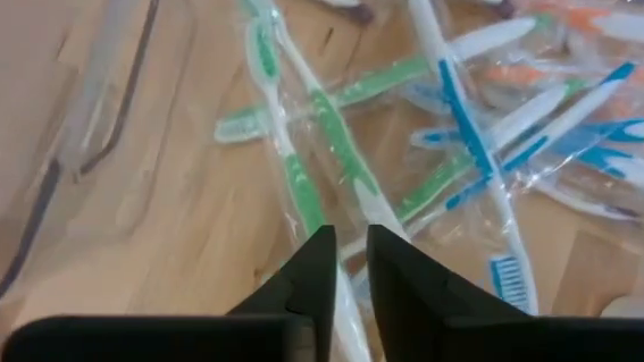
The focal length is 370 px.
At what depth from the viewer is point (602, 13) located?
0.227m

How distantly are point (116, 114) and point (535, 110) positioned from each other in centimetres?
21.4

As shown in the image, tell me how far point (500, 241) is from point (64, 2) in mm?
265

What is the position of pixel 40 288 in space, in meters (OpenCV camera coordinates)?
(-0.135, 0.052, 0.175)

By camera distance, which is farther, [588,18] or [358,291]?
[588,18]

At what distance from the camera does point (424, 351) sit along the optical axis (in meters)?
0.064

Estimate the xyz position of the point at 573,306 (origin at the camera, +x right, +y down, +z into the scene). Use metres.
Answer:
(0.148, 0.074, 0.214)

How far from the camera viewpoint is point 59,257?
0.177 metres

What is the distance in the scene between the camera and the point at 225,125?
7.54 inches

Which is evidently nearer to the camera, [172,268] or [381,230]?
[381,230]

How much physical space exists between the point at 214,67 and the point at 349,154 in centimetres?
8.5

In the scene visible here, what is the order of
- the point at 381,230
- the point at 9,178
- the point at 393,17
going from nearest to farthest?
1. the point at 381,230
2. the point at 9,178
3. the point at 393,17

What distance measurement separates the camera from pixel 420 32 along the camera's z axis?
194 mm

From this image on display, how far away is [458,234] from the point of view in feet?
0.673

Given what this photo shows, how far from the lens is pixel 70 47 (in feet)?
0.602

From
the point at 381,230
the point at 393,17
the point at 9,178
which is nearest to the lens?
the point at 381,230

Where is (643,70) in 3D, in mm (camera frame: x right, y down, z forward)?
(204, -70, 230)

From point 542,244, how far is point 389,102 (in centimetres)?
12.2

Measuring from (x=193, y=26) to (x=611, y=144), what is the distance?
23.4 centimetres

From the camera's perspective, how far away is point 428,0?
0.192 metres

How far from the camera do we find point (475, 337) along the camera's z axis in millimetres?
48

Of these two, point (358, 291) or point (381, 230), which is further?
point (358, 291)

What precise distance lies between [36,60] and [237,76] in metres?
0.098
